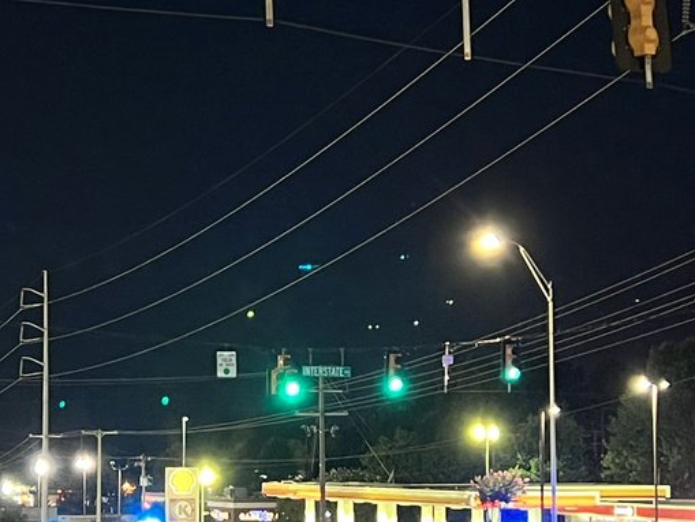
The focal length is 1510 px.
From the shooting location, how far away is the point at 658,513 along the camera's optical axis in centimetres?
7408

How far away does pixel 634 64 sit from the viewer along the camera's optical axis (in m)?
14.0

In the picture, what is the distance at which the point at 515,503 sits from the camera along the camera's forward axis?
67.9 m

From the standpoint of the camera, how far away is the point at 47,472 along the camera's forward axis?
55.8 meters

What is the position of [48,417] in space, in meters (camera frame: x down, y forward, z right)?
(6.03, 57.54, -11.56)

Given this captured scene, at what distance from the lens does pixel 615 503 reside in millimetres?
76910

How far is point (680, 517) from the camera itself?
244ft

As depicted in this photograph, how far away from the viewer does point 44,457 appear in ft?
184

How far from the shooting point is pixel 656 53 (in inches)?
557

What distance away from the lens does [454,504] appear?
262 ft
